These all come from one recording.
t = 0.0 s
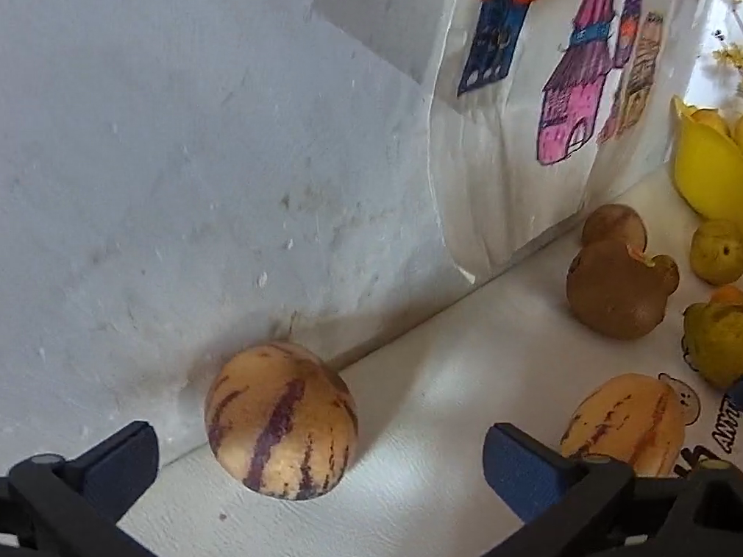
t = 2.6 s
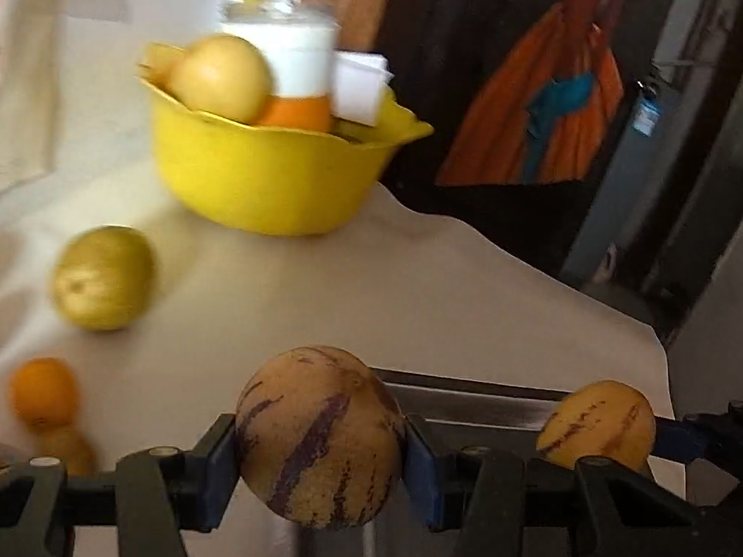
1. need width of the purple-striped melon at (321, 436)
0.040 m.
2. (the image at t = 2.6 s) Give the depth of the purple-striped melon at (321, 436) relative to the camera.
0.124 m.
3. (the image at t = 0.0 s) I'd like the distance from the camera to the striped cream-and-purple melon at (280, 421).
0.155 m.
